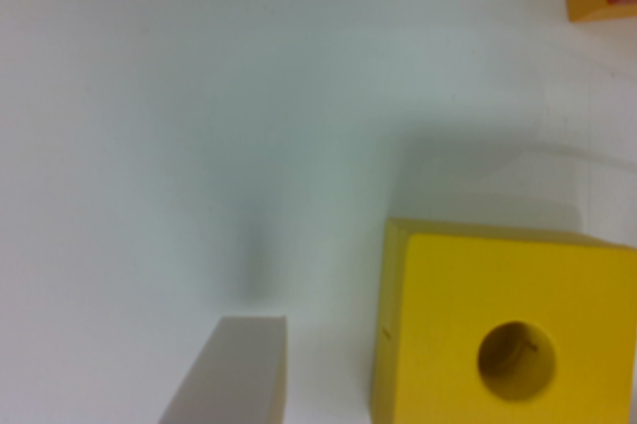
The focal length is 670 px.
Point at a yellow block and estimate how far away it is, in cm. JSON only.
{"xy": [508, 326], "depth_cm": 15.3}
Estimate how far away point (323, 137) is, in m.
0.165
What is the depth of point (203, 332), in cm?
16.5
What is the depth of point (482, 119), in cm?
16.7
